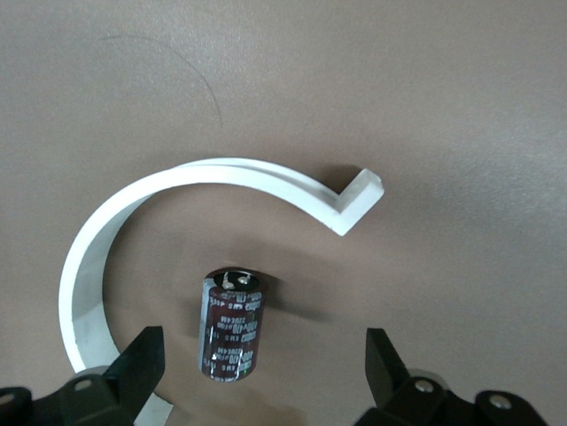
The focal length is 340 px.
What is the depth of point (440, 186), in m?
0.158
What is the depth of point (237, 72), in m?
0.151
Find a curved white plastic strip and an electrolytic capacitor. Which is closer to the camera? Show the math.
Curved white plastic strip: pixel (87, 339), depth ≈ 17.3 cm
Electrolytic capacitor: pixel (233, 293), depth ≈ 15.2 cm
Comparison: 15.2 < 17.3
Answer: electrolytic capacitor
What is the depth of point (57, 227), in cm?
17.7
